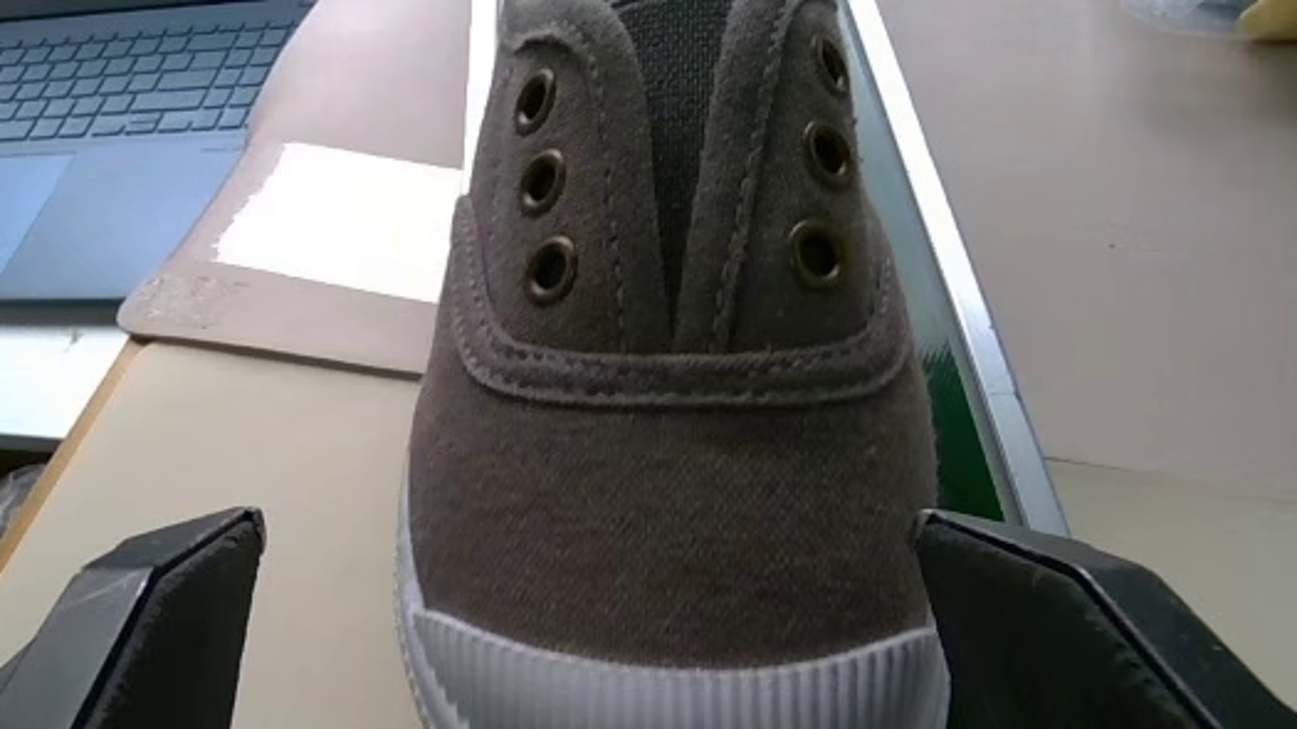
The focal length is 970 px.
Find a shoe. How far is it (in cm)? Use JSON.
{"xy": [673, 648], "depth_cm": 10.3}
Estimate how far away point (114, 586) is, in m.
0.076
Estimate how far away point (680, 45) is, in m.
0.108
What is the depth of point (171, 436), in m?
0.266
